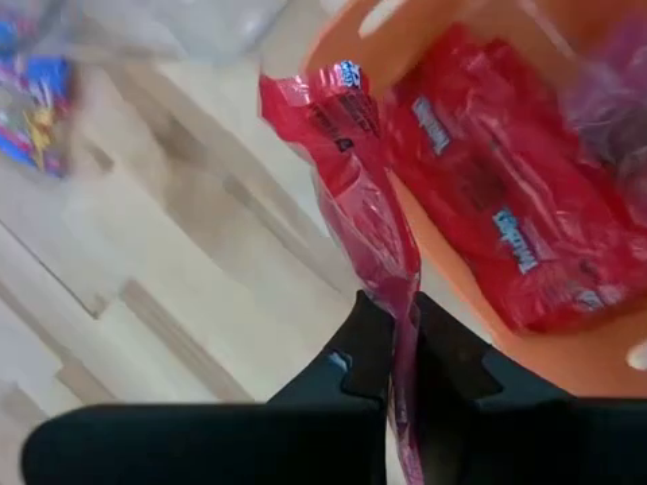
Give the range difference of the spot at (340,321) relative to the spot at (460,154). Use centimeters. -> 6.2cm
Figure out whether the spot at (460,47) or the spot at (271,49) is nearer the camera. -> the spot at (460,47)
Which is nearer to the camera, would you say: the spot at (139,225) or the spot at (539,127)? -> the spot at (539,127)
